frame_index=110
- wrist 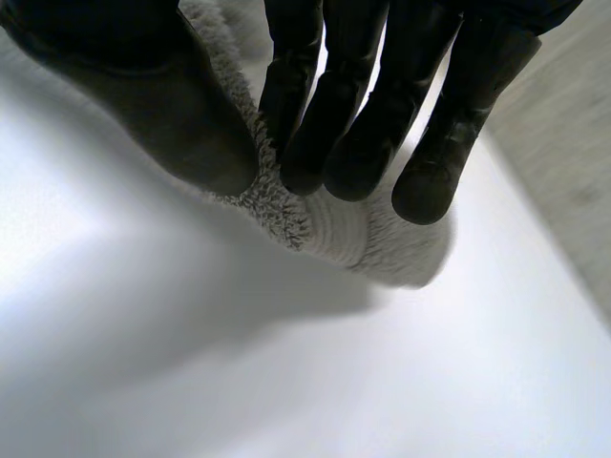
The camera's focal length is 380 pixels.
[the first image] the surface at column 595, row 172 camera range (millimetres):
547
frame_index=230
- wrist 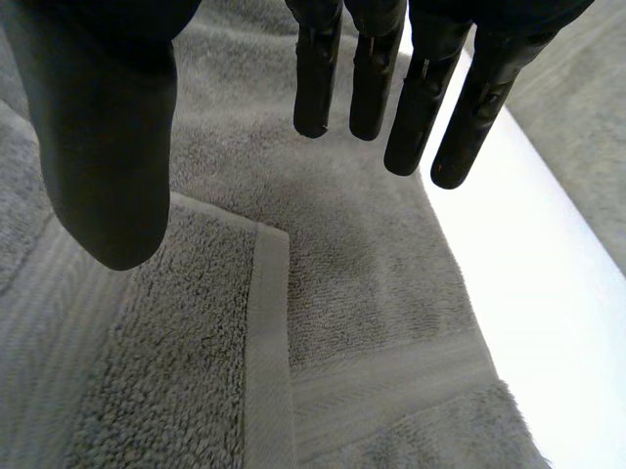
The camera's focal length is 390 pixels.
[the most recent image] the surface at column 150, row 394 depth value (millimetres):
154
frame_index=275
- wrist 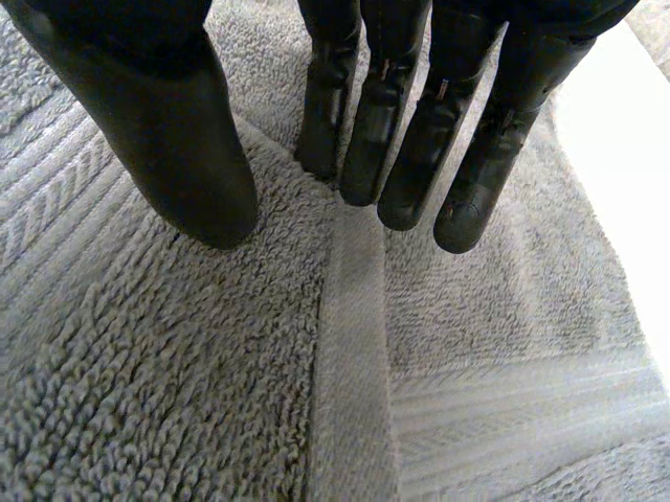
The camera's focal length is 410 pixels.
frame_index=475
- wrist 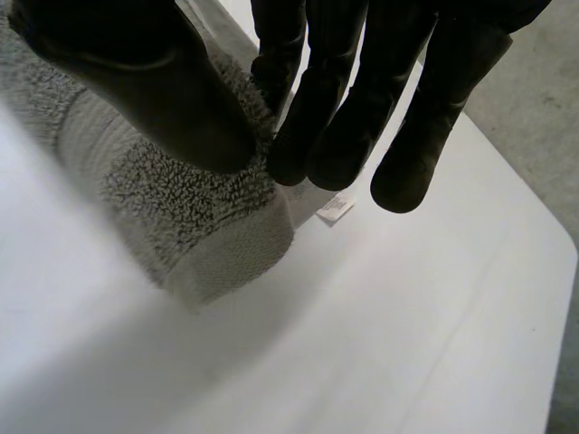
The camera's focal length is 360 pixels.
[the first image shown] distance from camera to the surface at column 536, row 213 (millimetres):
611
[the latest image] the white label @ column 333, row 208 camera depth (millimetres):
347
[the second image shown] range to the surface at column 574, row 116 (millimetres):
538
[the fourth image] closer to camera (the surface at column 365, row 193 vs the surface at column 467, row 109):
surface at column 365, row 193
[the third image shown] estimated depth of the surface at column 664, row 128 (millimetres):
429
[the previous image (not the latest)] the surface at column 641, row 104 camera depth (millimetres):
437
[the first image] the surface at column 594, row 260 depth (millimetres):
565
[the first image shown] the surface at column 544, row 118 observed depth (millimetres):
582
